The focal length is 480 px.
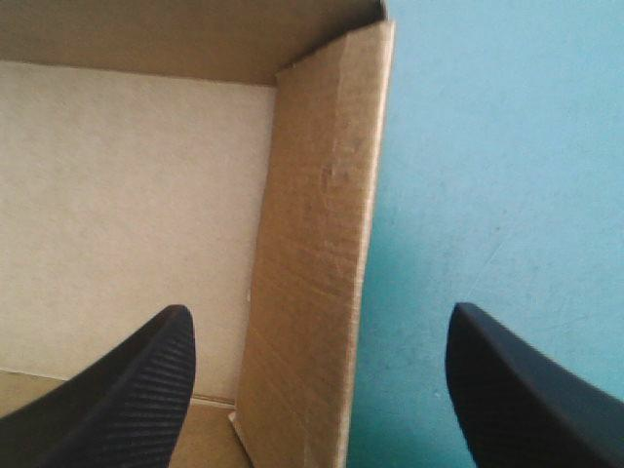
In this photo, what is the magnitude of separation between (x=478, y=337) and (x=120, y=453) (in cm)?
7.1

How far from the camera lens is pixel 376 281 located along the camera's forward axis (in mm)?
257

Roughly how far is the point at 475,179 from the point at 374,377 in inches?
4.61

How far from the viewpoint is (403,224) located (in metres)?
0.257

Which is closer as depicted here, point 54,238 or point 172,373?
point 172,373

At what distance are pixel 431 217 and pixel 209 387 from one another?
0.149 metres

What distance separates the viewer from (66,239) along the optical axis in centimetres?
26.6

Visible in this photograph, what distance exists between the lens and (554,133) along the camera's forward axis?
9.94 inches

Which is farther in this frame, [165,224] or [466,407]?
[165,224]

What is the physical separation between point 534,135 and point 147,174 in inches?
8.15

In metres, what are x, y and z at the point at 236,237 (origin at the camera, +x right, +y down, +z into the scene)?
(-0.040, 0.014, 0.260)

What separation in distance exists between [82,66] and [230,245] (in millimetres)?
126

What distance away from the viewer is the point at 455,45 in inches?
10.19

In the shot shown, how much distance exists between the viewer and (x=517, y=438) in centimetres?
8.5

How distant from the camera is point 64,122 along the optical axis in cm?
26.7

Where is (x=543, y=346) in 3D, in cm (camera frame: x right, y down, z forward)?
(11.9, 6.9, 24.9)

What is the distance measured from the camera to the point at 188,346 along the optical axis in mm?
116

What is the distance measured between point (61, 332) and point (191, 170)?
11.4cm

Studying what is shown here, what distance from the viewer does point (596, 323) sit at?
24.7 centimetres

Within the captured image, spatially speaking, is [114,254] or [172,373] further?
[114,254]

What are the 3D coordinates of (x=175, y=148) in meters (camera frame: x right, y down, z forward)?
(-0.073, -0.034, 0.263)
